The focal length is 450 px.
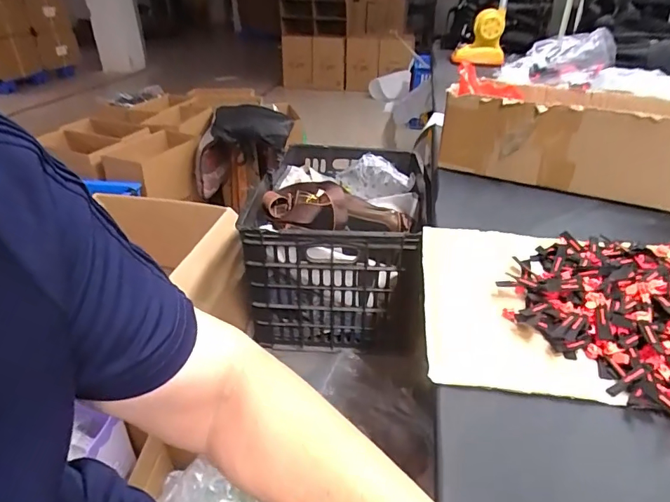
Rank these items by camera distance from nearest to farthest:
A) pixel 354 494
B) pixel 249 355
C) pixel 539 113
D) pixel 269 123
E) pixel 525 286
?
pixel 354 494 → pixel 249 355 → pixel 525 286 → pixel 539 113 → pixel 269 123

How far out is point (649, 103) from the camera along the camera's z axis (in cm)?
81.7

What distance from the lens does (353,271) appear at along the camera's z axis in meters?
0.82

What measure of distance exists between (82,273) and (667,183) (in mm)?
891

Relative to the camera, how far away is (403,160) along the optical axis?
3.626 ft

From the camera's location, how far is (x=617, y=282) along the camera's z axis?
1.631 feet

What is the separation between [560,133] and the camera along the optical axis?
759 millimetres

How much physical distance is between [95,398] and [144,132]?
177.2cm

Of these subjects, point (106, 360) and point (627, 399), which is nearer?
point (106, 360)

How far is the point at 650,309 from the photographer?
469 millimetres

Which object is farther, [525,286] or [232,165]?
[232,165]

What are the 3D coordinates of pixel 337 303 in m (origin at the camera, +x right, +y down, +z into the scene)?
(0.004, 0.099, 0.857)

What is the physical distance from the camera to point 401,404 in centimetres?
83.3

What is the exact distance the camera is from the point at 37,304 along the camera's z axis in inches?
7.75

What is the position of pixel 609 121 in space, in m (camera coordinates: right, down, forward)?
(0.439, -0.207, 0.721)

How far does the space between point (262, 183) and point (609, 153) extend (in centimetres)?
67.7

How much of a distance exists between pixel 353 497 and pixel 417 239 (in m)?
0.55

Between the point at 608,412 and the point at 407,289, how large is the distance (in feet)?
1.43

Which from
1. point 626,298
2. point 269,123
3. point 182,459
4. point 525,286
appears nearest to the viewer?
point 626,298

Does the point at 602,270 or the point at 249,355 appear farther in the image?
the point at 602,270

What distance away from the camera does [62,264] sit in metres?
0.21

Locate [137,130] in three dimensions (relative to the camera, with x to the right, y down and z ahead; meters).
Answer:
(-0.799, -0.486, 1.827)

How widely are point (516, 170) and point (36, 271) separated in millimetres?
796
